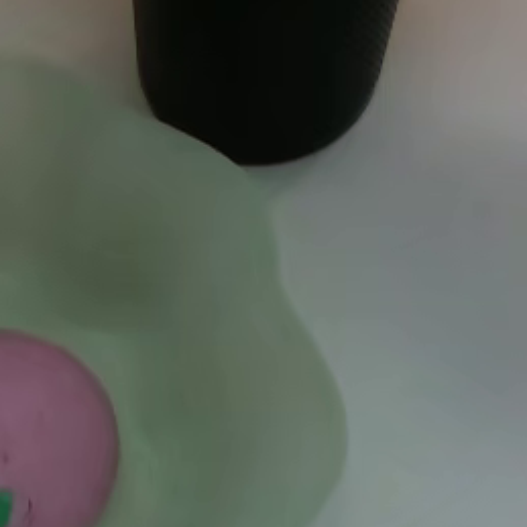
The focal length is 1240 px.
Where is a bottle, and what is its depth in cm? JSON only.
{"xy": [261, 47], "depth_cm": 34.8}
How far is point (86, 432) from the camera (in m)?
0.335
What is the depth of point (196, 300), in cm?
35.5
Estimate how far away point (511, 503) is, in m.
0.367
